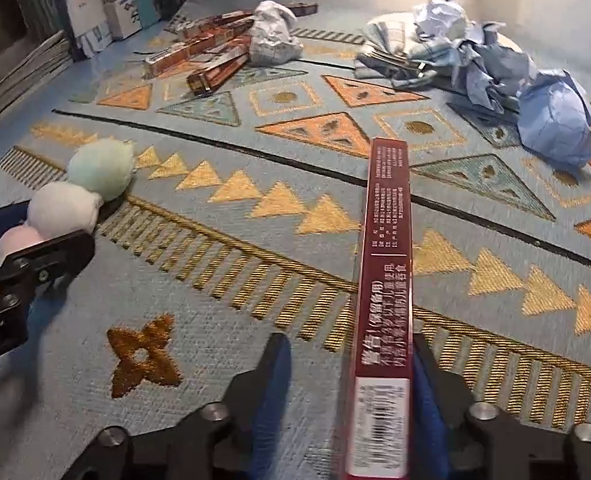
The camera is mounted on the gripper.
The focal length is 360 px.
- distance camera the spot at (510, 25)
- 11.4 inches
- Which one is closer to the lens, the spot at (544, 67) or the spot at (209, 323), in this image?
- The spot at (209, 323)
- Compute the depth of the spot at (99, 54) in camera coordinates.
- 16.2 inches
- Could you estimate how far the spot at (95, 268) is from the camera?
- 6.2 inches
